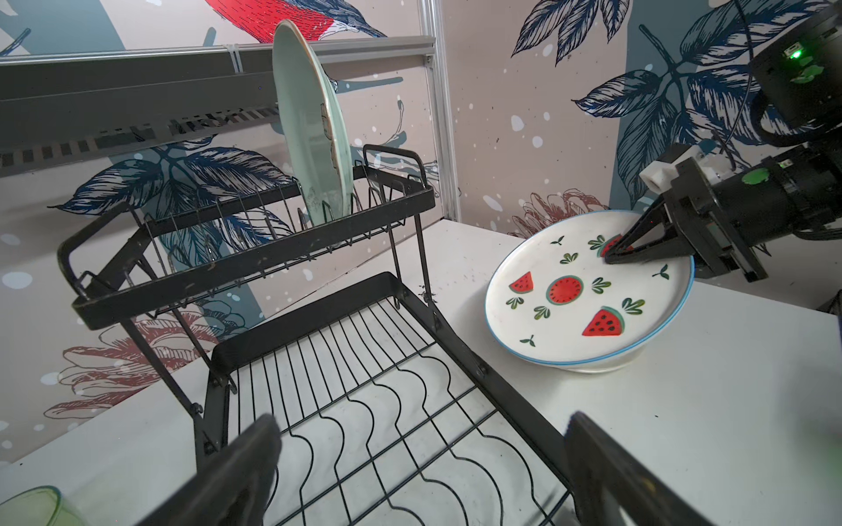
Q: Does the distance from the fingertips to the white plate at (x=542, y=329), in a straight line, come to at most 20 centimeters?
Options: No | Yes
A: No
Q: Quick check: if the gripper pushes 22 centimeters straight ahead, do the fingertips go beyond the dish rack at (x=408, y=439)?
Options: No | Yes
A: Yes
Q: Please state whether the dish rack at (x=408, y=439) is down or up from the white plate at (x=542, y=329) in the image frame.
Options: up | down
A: down
